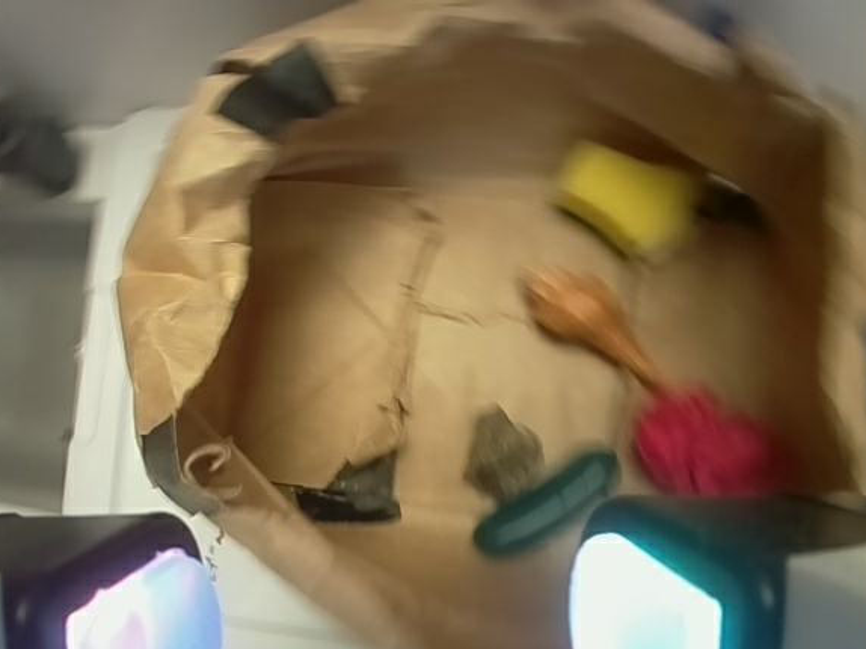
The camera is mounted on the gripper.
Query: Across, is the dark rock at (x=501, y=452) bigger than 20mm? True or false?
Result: True.
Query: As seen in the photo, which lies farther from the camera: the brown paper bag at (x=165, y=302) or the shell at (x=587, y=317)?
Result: shell
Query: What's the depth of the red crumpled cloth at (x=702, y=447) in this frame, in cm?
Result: 19.5
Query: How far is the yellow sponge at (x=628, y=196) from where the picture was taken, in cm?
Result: 22.2
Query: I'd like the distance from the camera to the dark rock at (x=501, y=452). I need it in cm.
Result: 21.3
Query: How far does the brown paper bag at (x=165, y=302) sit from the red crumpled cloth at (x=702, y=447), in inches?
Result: 8.2
